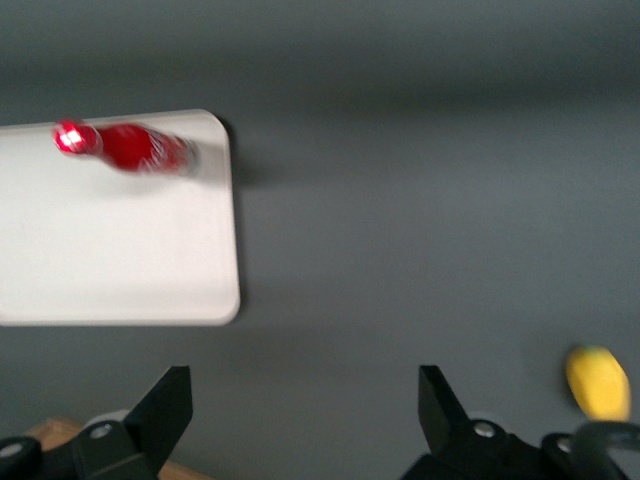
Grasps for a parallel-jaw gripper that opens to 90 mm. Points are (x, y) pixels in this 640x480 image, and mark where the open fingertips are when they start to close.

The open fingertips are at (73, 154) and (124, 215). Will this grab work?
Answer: No

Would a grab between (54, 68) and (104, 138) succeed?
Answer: No

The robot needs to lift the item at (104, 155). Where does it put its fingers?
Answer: [[100, 173], [108, 117]]

